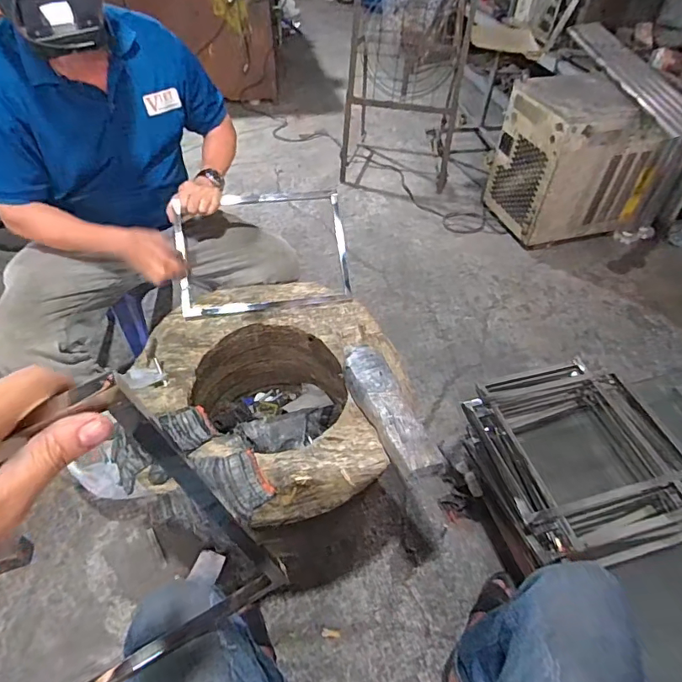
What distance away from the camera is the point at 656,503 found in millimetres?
873

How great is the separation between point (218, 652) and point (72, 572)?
2.413 ft

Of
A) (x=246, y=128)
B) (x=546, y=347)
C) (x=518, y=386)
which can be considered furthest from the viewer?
(x=246, y=128)

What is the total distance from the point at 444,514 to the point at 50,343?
0.935 meters

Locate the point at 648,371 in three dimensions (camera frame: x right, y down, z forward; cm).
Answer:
(92.8, 9.3, 143.1)

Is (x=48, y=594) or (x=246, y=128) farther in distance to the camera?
(x=246, y=128)

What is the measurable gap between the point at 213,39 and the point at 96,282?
202.5 centimetres

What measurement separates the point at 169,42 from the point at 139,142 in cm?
22.4

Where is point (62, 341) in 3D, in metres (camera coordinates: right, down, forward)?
(-0.564, 0.001, 0.961)

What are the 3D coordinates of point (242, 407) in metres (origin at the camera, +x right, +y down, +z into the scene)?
(-0.221, 0.151, 1.071)

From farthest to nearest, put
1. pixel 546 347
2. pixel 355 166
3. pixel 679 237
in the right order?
pixel 355 166 → pixel 679 237 → pixel 546 347

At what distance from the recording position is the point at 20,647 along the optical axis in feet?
3.074

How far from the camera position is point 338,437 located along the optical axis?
839 mm

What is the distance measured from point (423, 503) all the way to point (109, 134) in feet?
3.488

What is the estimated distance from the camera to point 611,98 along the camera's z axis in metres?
1.636

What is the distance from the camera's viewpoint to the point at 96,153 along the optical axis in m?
0.961

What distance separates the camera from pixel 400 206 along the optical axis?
6.666 feet

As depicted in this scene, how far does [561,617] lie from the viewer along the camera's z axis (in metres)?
0.515

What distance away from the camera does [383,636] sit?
95.6cm

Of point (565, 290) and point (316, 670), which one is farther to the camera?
point (565, 290)

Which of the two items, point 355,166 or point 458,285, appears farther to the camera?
point 355,166

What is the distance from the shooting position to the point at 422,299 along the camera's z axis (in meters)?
1.645

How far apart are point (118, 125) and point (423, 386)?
1000 millimetres
